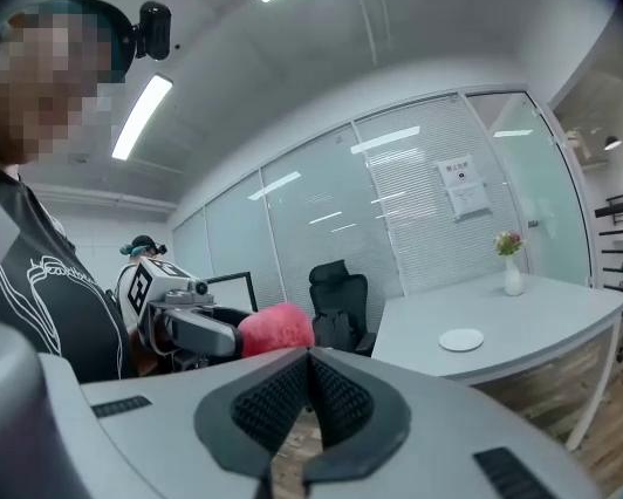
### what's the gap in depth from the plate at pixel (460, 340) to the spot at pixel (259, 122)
Approx. 1.62 m.

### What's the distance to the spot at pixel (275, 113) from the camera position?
Approx. 1.98 m.

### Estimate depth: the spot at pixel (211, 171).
Approx. 2.47 m.

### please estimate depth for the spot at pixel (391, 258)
Approx. 1.41 m.

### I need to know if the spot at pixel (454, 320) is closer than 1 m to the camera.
Yes.

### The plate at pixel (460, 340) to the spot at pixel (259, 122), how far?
Approx. 2.87 m.

